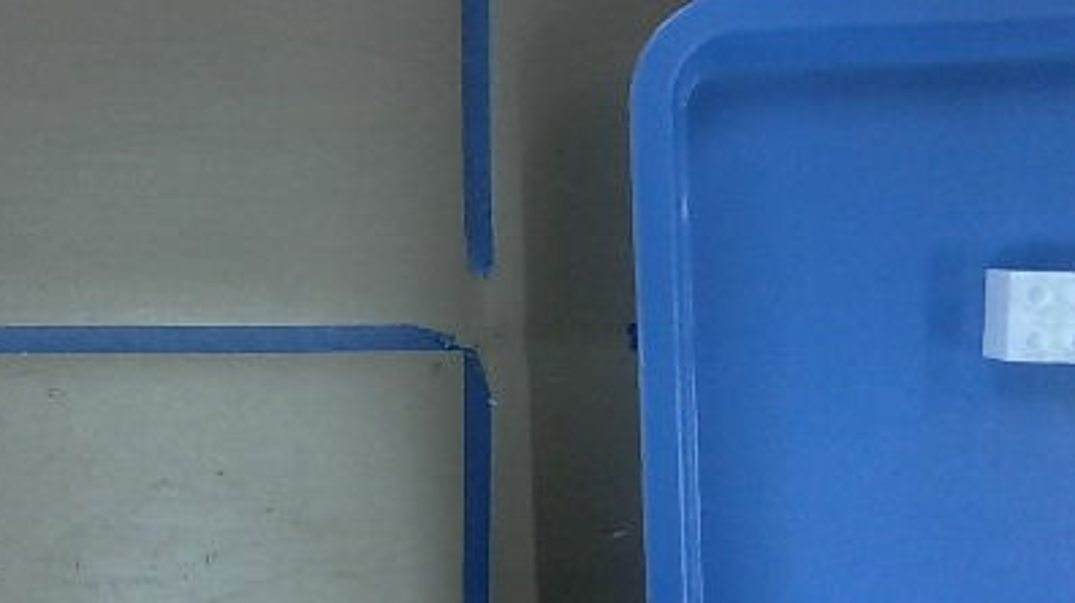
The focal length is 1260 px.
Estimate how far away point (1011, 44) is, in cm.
44.8
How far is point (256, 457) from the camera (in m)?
0.47
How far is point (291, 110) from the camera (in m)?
0.47
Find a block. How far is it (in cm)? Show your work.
Pixel: (1041, 313)
Opposite edges: (1041, 362), (1045, 273)
Span in pixels = √((1045 - 1041)² + (362 - 273)²) = 89 px
True span ≈ 3.1 cm
Depth = focal length · true span / span in pixels = 1260 · 3.1 / 89 = 43.9 cm
